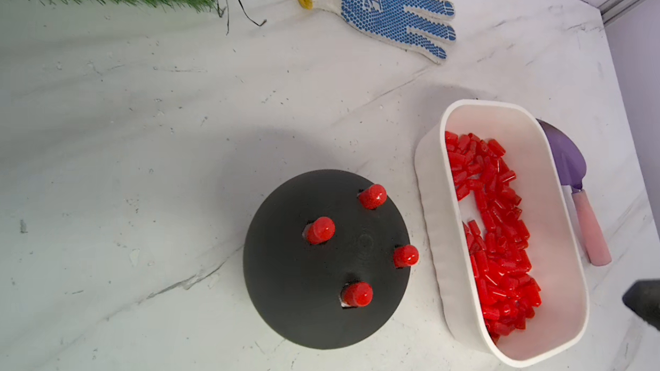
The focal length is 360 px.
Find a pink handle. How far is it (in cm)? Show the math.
Pixel: (598, 252)
Opposite edges: (575, 191), (603, 265)
Apparent size = √((603 - 575)² + (265 - 191)²) = 79 px
True size ≈ 10.3 cm
Depth = focal length · true size / apparent size = 360 · 10.3 / 79 = 46.9 cm
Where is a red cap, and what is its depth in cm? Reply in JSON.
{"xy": [374, 197], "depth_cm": 21.7}
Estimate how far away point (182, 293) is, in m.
0.267
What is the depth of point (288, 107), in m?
0.343
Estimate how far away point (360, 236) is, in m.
0.216
